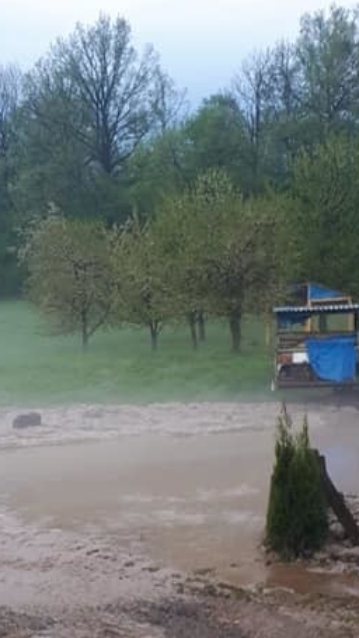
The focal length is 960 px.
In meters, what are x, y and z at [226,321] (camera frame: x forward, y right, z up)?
(44.65, 2.14, -0.13)

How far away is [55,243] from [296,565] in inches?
1392

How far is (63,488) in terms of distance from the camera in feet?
60.4

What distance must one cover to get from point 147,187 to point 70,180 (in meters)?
6.17

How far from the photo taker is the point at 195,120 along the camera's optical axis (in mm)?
71210

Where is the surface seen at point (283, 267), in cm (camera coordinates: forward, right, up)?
(3905, 413, 198)

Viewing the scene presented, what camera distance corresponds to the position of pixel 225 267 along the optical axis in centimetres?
3825

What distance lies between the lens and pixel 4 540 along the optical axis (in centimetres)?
1448

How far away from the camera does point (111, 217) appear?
69.6 meters

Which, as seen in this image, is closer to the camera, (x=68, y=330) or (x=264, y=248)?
(x=264, y=248)

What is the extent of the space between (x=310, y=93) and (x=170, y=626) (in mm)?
63410

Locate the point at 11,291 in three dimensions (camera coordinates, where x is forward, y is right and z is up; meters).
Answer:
(71.03, -12.41, 2.02)

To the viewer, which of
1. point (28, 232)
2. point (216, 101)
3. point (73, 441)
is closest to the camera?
point (73, 441)

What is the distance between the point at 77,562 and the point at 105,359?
2863cm

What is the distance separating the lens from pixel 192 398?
1268 inches

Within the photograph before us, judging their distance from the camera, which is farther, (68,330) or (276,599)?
(68,330)

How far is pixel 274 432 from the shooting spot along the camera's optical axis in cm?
2447

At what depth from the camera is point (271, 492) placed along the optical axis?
1292cm

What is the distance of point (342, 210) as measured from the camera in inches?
1843

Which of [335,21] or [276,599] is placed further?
[335,21]

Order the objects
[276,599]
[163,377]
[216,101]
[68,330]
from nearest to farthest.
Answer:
[276,599], [163,377], [68,330], [216,101]

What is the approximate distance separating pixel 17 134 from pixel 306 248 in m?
38.7

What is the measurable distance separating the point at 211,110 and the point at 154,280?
33.3m
